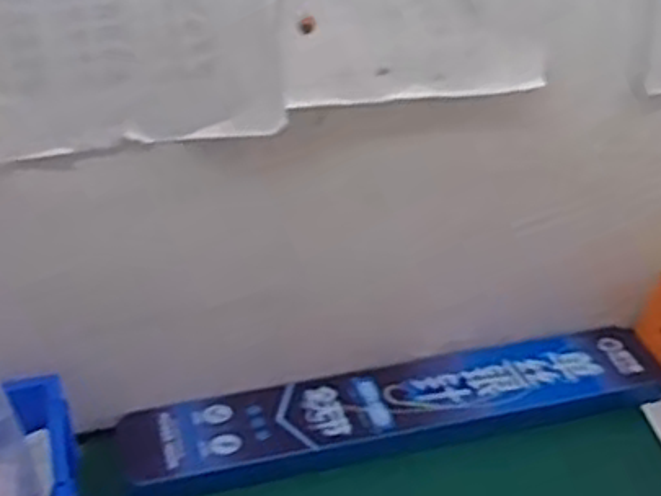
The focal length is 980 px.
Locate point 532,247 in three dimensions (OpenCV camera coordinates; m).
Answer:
(0.170, 0.000, 0.819)

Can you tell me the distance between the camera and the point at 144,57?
64.8 cm

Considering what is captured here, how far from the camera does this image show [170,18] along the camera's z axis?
645mm

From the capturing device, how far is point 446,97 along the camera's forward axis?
71.7 cm

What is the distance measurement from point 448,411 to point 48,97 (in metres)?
0.372

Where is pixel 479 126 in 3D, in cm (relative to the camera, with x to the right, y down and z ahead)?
(11.6, -9.2, 76.8)

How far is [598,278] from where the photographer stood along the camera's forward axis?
2.775ft

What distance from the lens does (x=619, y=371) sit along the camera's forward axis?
2.686 ft

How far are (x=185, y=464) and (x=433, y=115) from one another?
324 mm

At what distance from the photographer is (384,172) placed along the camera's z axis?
0.783 meters

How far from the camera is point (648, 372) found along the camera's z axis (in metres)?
0.817

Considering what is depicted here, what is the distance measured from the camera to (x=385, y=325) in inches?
32.37

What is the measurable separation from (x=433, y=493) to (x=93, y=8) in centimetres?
39.9

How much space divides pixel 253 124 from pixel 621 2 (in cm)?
28.8

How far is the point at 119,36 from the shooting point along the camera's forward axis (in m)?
0.640

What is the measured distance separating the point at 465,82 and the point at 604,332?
0.944ft

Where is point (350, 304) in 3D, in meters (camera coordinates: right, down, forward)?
(0.017, 0.048, 0.812)

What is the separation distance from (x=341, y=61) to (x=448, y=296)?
9.36 inches
